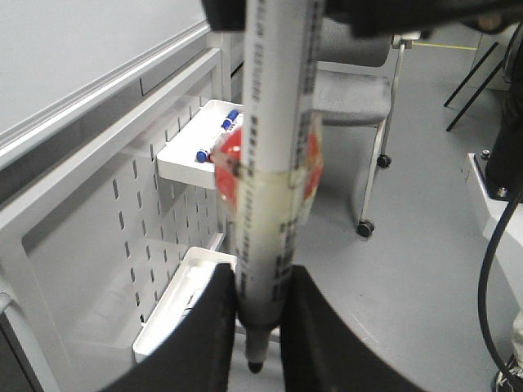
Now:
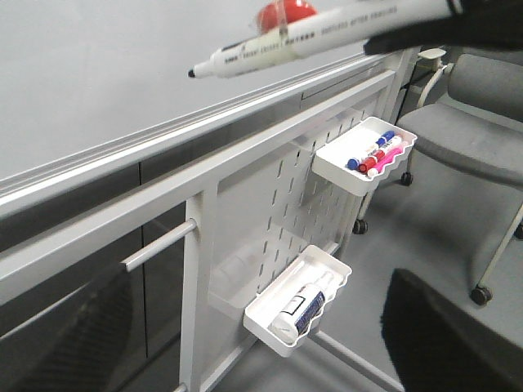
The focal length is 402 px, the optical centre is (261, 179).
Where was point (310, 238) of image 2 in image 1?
[189, 240]
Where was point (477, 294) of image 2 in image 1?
[362, 228]
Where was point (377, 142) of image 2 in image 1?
[223, 125]
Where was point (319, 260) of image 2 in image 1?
[205, 259]
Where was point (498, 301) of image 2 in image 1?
[380, 229]
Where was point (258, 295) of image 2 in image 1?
[145, 324]
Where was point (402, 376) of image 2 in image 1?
on the gripper
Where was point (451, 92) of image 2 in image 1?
hidden
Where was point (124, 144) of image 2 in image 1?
out of view
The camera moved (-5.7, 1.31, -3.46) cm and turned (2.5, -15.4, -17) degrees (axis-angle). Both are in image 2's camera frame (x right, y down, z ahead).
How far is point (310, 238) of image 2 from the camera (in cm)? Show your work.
Match in image 1: (189, 240)
Lens distortion: small
Without the rotation = (189, 240) rotated by (-2.5, 15.4, 17) degrees = (279, 249)
Parallax in x = 279 - 310 = -31 px
Pixels from centre = 279 - 261 = 18 px
Depth = (focal length · move right - pixels from centre · move ahead) / parallax = (402 · (-5.7) - 18 · (-3.46)) / (-31) = (-2291.4 - (-62.28)) / (-31) = -2229.12 / (-31) = 71.9 cm
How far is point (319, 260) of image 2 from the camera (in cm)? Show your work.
Match in image 1: (205, 259)
Lens distortion: small
Without the rotation = (205, 259) rotated by (-2.5, 15.4, 17) degrees = (288, 272)
Parallax in x = 288 - 319 = -31 px
Pixels from centre = 288 - 261 = 27 px
Depth = (focal length · move right - pixels from centre · move ahead) / parallax = (402 · (-5.7) - 27 · (-3.46)) / (-31) = (-2291.4 - (-93.42)) / (-31) = -2197.98 / (-31) = 70.9 cm
